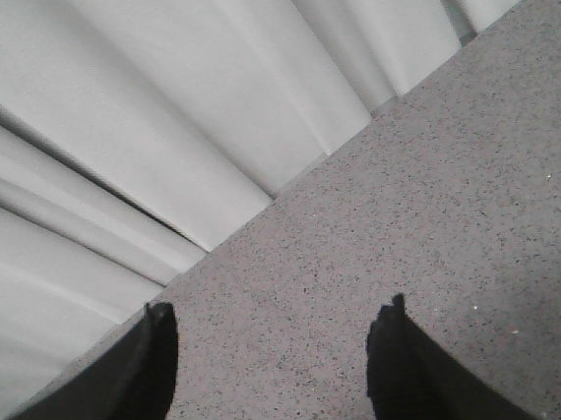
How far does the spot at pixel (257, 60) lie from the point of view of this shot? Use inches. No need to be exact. Around 19 inches.
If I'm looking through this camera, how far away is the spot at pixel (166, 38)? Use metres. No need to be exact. Around 0.44 metres.
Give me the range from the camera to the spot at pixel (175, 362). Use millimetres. Around 111 millimetres.
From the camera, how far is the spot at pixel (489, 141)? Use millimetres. Around 497 millimetres.
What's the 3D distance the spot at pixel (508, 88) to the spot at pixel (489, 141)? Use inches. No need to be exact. Around 3 inches.
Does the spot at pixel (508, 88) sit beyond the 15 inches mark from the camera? Yes.
